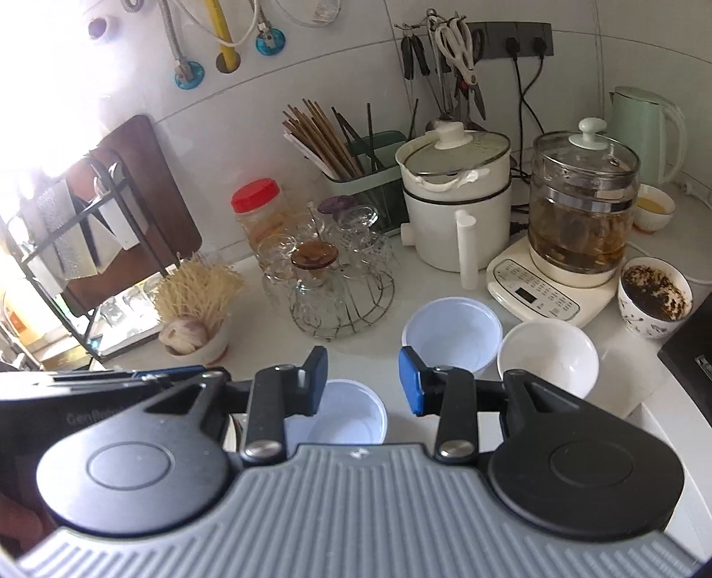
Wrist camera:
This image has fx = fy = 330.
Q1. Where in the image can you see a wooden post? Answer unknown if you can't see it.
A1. unknown

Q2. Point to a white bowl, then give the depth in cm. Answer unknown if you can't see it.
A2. (548,356), 34.5 cm

